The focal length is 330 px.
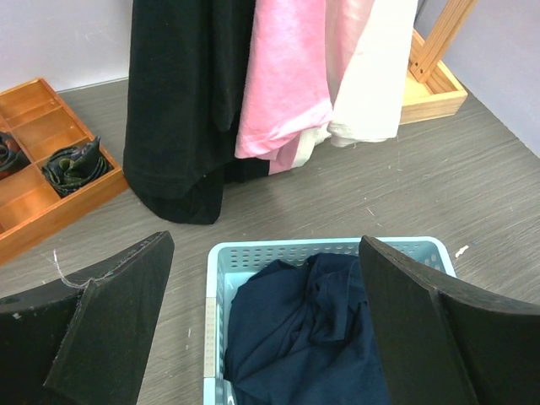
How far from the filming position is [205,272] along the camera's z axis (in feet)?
1.50

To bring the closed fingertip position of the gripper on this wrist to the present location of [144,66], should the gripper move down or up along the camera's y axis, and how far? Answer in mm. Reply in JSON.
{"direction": "up", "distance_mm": 105}

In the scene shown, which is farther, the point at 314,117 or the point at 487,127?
the point at 487,127

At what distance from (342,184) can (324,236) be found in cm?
10.6

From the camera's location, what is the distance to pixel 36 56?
563 millimetres

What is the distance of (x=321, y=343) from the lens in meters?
0.34

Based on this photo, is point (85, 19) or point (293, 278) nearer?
point (293, 278)

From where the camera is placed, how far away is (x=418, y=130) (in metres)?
0.64

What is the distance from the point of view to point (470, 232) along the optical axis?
0.53 meters

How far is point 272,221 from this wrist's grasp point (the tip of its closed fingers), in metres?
0.36

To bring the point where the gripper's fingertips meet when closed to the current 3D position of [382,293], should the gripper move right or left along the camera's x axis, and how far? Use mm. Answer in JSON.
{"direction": "right", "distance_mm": 43}

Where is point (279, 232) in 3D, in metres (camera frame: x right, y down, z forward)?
(0.015, 0.043, 0.500)

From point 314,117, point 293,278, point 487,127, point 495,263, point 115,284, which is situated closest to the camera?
point 115,284

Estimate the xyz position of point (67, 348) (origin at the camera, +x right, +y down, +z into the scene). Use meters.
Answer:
(-0.045, 0.032, 0.072)

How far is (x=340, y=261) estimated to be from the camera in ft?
1.35

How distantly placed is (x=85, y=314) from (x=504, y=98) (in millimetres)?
885

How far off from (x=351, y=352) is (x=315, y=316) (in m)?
0.06

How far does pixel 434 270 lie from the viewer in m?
0.10

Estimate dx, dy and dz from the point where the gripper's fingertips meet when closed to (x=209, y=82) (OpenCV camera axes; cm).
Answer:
(-4.0, -10.3, 8.3)

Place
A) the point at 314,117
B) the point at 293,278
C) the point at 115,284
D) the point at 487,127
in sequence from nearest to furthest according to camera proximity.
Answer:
1. the point at 115,284
2. the point at 314,117
3. the point at 293,278
4. the point at 487,127

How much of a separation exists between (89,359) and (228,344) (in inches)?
12.51

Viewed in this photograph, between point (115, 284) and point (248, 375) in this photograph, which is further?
point (248, 375)

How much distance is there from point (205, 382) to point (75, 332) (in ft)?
0.91

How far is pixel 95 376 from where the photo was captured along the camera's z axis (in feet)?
0.28

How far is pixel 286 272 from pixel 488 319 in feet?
1.15

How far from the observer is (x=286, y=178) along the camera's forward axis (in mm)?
553

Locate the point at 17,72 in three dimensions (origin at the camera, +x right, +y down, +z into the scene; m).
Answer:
(-0.441, -0.230, 0.570)
